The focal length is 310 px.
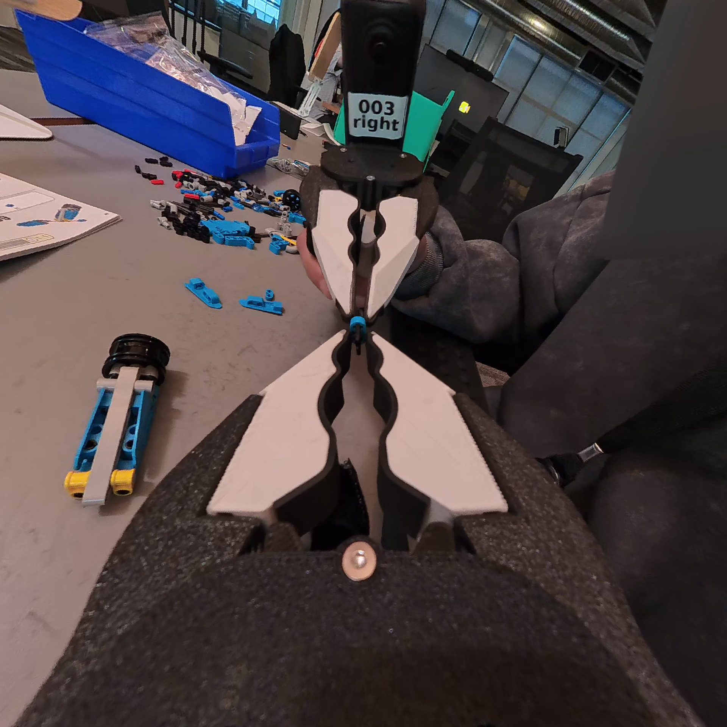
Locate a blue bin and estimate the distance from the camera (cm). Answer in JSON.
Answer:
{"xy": [130, 90], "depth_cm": 42.3}

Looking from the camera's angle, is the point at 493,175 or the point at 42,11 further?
the point at 493,175

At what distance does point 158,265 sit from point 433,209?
25.2 cm

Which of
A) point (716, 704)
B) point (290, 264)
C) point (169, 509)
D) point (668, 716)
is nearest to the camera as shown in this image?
point (668, 716)

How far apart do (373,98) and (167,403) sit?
0.235m

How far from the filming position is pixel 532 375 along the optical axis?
300mm

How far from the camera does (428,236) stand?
31.9 cm

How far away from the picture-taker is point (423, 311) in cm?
33.9

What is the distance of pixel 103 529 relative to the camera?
13.8 centimetres

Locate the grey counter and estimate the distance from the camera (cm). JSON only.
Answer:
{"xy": [59, 334], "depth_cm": 19.7}

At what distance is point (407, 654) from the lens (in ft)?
0.137

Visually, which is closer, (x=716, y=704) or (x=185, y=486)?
(x=185, y=486)

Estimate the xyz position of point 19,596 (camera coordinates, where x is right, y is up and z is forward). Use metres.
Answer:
(-0.130, -0.088, 0.116)

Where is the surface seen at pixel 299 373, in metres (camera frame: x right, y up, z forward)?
(-0.022, -0.003, 0.104)

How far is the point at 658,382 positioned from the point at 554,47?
7615 millimetres

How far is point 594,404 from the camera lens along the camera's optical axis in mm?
241

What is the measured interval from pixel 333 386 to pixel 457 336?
0.951 ft

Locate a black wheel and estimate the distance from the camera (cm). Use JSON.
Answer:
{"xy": [139, 351], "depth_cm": 17.8}

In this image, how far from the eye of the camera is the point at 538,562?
0.055 meters

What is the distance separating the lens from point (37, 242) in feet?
0.784
